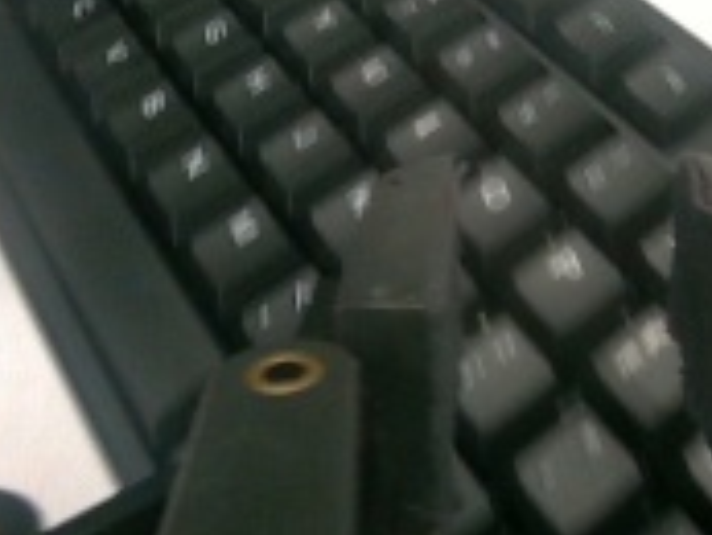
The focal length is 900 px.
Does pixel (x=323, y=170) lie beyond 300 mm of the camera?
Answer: No.
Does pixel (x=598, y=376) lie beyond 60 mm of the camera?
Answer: Yes.
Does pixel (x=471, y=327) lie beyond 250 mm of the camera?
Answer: No.
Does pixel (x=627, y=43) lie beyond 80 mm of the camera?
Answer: Yes.
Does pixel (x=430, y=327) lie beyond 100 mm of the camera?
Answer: No.
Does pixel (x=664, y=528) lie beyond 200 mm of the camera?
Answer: No.
